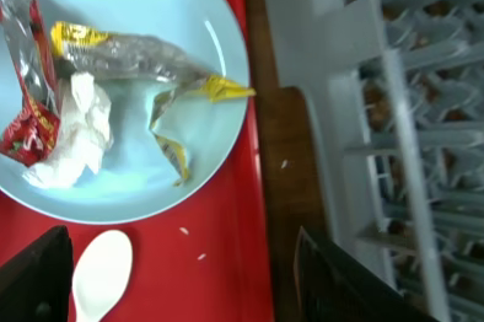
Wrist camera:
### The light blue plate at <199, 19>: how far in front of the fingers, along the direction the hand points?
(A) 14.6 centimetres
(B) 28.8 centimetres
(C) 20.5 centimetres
(C)

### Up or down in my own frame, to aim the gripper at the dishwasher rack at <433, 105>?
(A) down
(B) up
(A)

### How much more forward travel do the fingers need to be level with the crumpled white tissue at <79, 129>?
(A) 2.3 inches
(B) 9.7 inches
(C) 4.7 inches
(C)

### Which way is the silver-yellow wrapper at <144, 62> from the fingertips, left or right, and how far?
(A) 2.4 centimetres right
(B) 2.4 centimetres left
(B)

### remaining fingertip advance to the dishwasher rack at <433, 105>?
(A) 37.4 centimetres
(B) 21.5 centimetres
(B)

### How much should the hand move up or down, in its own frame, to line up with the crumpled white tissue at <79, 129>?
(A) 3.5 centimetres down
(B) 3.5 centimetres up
(A)

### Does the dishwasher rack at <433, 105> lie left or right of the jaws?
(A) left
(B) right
(B)

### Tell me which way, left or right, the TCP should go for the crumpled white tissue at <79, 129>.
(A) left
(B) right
(A)

